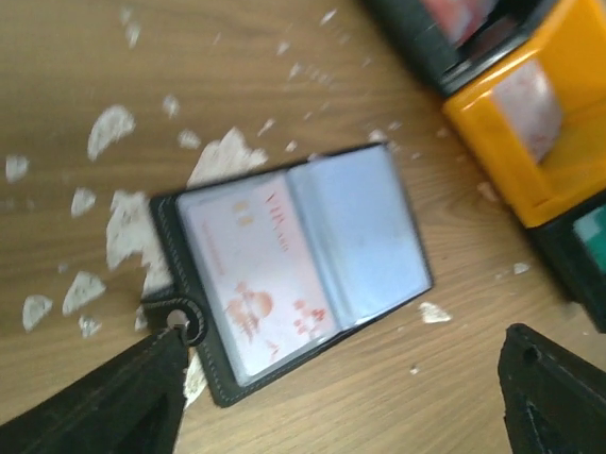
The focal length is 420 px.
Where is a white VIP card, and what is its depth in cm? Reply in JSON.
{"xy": [253, 251], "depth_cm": 21.0}
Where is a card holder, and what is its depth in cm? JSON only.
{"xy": [330, 187], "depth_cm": 24.1}
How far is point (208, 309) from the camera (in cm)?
19.2
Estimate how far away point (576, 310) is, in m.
0.380
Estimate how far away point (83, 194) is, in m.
0.181
